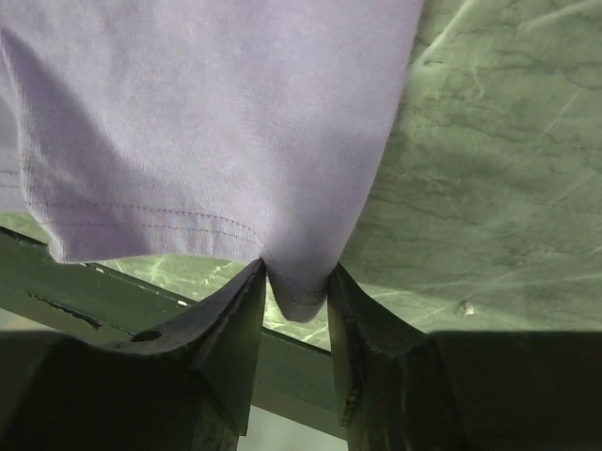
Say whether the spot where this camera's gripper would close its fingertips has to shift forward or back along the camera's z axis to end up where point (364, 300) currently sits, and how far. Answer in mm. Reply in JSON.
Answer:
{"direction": "back", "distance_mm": 49}

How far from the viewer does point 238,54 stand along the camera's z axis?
0.311ft

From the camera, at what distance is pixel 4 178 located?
0.16 m

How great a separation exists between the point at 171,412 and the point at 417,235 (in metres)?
0.09

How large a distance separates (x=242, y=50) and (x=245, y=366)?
0.09 m

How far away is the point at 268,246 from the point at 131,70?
7.1cm

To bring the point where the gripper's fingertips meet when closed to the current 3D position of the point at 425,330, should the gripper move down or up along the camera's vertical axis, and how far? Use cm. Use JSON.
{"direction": "down", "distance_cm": 2.8}

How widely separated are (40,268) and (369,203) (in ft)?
0.72

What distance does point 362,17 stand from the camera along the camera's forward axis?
0.08m

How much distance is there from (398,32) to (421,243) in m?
0.07

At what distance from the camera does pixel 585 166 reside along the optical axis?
0.307 feet

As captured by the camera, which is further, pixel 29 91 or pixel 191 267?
pixel 191 267

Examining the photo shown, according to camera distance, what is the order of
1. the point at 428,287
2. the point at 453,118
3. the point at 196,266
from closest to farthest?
the point at 453,118, the point at 428,287, the point at 196,266

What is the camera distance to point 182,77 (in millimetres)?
105

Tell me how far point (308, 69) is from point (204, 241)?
0.09m

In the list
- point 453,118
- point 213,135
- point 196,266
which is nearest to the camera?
point 453,118

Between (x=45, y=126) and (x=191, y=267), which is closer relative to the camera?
(x=45, y=126)

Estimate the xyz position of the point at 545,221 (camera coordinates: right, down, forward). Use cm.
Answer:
(6.9, -0.1, 10.7)

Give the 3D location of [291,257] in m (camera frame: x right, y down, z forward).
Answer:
(-0.006, 0.012, 0.133)

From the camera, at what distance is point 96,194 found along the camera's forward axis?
0.455ft

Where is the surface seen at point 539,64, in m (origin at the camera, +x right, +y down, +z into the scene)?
(0.051, -0.036, 0.081)

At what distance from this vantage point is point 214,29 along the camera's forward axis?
0.09m

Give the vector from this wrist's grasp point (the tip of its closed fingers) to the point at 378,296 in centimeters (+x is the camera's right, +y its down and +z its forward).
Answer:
(3.5, 1.2, 0.5)

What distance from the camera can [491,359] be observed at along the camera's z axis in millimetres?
32

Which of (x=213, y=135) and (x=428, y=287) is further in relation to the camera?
(x=428, y=287)

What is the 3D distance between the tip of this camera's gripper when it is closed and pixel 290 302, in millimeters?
14

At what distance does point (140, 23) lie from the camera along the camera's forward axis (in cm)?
9.7
